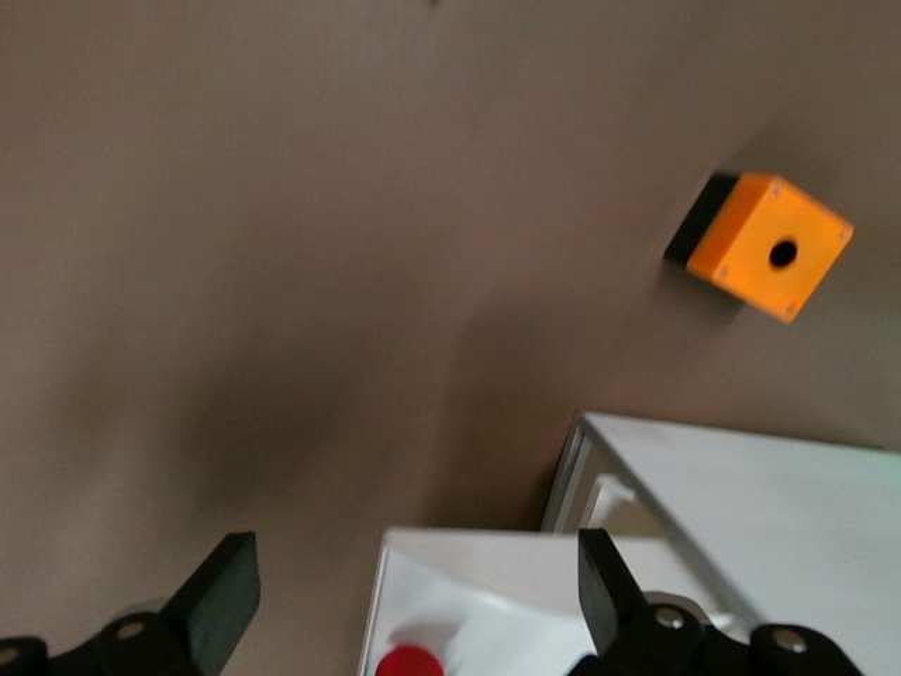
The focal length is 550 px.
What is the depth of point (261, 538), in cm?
45.1
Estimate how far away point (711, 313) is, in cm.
44.1
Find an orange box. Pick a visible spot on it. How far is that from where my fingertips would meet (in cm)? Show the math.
Where the fingertips would meet: at (417, 538), depth ≈ 16.4 cm
Orange box: at (767, 242), depth ≈ 35.7 cm
Ahead = object depth - fingertip depth = 35.7 - 16.4 = 19.3 cm
Right of the fingertips ≈ 21.8 cm
Down from the fingertips ≈ -12.4 cm
Straight-line distance = √(ahead² + right² + down²) = √(19.3² + 21.8² + (-12.4)²) = 31.6 cm
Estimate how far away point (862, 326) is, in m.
0.474
